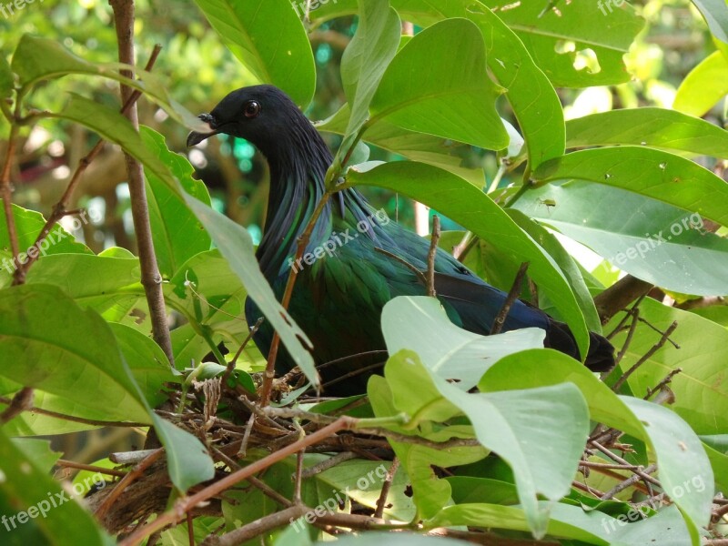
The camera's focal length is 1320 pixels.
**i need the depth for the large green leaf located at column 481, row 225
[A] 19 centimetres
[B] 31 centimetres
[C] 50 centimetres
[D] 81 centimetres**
[D]

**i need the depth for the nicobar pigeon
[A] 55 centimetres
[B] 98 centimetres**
[B]

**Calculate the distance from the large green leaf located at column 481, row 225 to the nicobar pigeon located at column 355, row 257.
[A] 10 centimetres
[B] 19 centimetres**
[B]

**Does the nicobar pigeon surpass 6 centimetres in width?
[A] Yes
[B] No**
[A]

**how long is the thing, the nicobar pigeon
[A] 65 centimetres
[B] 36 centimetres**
[B]

